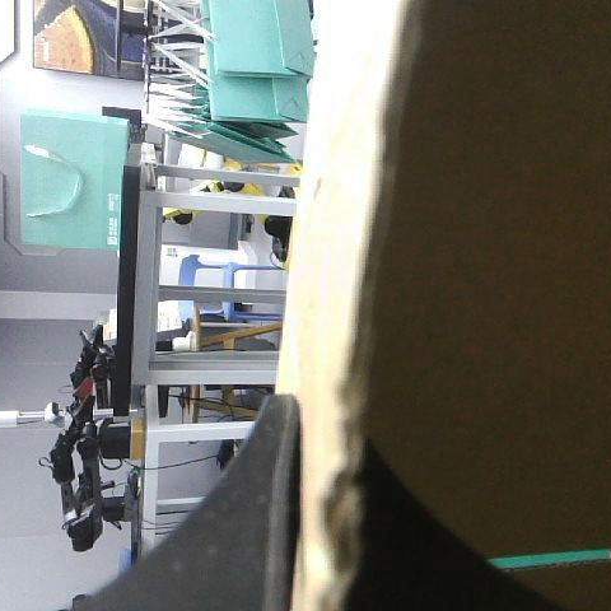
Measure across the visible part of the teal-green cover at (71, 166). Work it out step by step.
Physical size: about 49.3 cm
Opposite edges: (64, 245), (76, 113)
Apparent size = sqrt((76 - 64)^2 + (245 - 113)^2) = 133 px
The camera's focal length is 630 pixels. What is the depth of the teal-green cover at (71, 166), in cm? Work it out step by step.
Depth = focal length * physical size / apparent size = 630 * 49.3 / 133 = 233.5 cm
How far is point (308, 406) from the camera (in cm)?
11.1
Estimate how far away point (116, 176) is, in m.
2.378
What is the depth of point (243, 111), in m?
2.139
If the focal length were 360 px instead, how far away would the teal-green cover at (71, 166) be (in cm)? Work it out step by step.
Depth = focal length * physical size / apparent size = 360 * 49.3 / 133 = 133.4 cm
